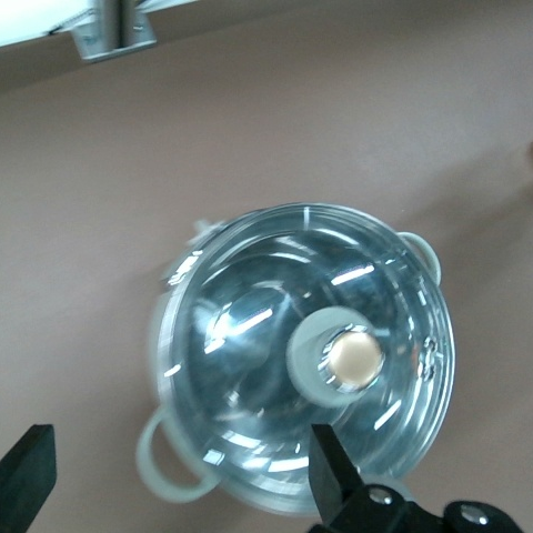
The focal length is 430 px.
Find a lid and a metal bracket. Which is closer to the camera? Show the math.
Lid: pixel (295, 355), depth ≈ 30.7 cm
Metal bracket: pixel (113, 29), depth ≈ 45.2 cm
Compare the depths: 30.7 < 45.2
Answer: lid
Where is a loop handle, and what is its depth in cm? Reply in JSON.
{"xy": [168, 466], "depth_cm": 43.7}
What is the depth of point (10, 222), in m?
0.434
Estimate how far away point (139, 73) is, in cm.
47.9
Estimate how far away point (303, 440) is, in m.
0.345
